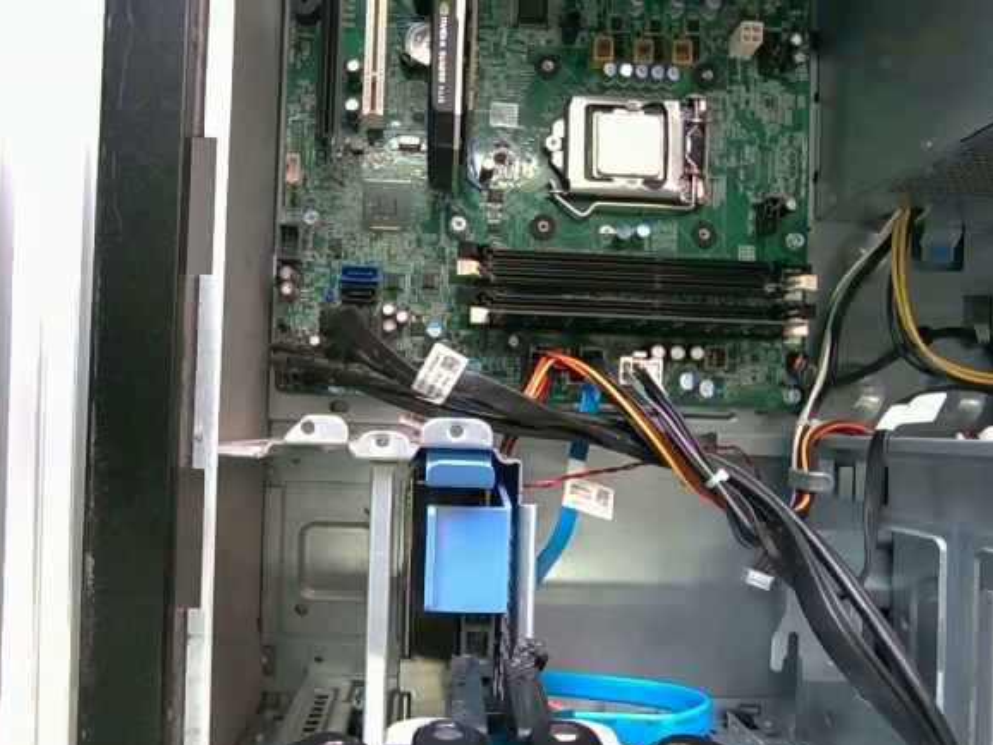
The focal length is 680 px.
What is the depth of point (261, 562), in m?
0.311
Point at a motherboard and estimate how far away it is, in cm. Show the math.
Position in the image: (523, 179)
Opposite edges: (279, 205), (808, 205)
Size in pixels = 808 - 279 = 529 px
True size ~ 24.4 cm
Distance = focal length * true size / size in pixels = 680 * 24.4 / 529 = 31.4 cm
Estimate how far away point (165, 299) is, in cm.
14.8
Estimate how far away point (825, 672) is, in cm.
26.7
